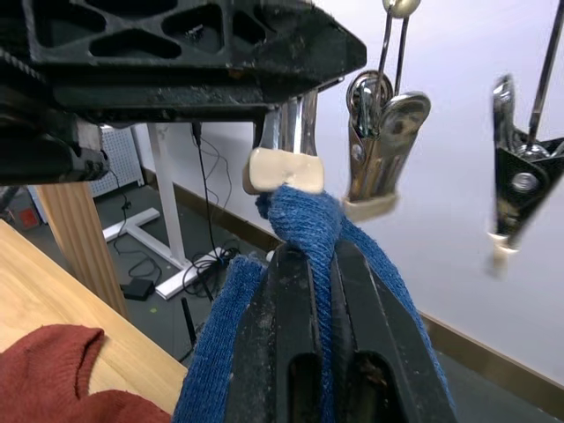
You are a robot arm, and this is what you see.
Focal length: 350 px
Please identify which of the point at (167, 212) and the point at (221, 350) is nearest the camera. the point at (221, 350)
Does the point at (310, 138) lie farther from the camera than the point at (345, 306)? yes
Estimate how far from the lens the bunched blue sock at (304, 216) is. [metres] ~0.086 m
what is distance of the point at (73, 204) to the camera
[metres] ~0.411 m
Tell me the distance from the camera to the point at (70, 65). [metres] ~0.072 m
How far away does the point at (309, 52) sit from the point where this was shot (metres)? ~0.084 m
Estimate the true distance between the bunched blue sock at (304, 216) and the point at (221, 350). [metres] ~0.046 m
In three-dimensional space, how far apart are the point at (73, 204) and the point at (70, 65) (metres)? ~0.398 m
